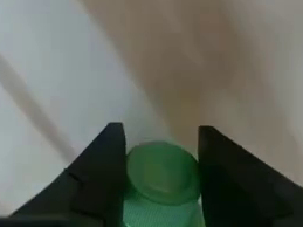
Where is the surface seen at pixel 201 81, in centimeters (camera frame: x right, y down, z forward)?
(1.5, -1.0, 11.4)

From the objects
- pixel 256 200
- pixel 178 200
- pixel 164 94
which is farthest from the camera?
pixel 164 94

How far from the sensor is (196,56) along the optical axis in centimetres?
11.0

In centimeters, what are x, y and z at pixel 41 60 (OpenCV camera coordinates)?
(-3.5, -1.7, 11.9)

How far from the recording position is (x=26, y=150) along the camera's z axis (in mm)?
142

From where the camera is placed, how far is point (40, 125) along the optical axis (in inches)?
5.29

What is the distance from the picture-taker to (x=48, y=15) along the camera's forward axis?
0.109 metres

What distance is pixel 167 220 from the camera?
9.5 cm

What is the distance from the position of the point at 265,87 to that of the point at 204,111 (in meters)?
0.020

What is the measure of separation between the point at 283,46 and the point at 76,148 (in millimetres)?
78

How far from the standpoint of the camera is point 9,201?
0.161 meters

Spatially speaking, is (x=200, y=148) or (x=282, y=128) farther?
(x=282, y=128)

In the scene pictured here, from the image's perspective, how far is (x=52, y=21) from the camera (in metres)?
0.110

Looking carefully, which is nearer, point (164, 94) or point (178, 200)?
point (178, 200)

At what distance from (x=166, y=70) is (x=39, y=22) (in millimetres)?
41

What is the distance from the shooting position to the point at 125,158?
3.70 inches

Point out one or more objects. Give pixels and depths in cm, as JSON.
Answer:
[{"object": "small green bottle", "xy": [159, 204], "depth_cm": 9.3}]

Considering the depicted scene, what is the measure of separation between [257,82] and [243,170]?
40 millimetres
